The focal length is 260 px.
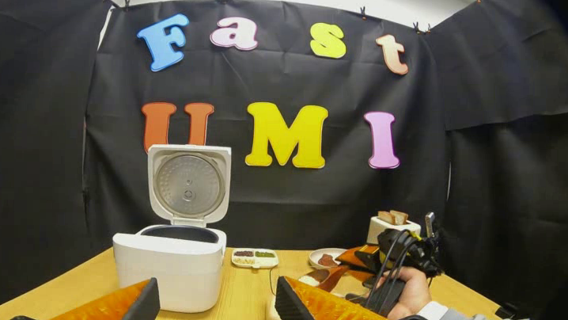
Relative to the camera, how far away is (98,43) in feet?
2.67

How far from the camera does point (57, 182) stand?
0.66 meters

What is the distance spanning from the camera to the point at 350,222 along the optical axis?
3.440 ft

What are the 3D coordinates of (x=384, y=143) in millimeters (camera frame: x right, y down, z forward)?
(454, -85, 1066)

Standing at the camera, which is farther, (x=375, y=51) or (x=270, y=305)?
(x=375, y=51)

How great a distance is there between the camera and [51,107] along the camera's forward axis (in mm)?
615

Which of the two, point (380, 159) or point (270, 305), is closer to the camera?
point (270, 305)

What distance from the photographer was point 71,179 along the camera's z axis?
0.74 meters

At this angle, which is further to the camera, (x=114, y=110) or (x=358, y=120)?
(x=358, y=120)

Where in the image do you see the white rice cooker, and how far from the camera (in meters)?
(169,267), 0.364 meters

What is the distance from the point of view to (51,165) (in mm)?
636

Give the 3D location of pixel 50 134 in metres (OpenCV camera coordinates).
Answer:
(-0.833, -0.128, 0.623)

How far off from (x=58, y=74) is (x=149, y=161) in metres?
0.63

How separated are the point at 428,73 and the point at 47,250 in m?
1.91

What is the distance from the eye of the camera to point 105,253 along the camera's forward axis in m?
0.61

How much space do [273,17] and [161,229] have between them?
1.12 meters

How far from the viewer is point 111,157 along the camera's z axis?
855 millimetres

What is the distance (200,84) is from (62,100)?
58.5cm
